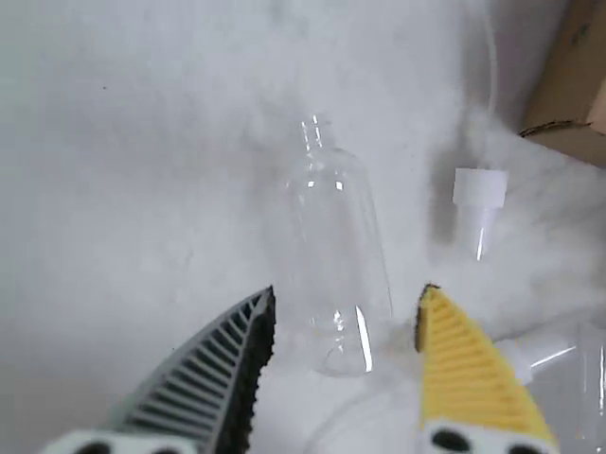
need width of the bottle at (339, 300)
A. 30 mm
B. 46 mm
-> B. 46 mm
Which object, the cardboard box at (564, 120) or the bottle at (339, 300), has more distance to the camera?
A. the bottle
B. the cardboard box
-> A. the bottle
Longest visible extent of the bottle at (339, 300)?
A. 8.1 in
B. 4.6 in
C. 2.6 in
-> B. 4.6 in
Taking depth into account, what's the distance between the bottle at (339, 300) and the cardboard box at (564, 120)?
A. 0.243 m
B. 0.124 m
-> B. 0.124 m
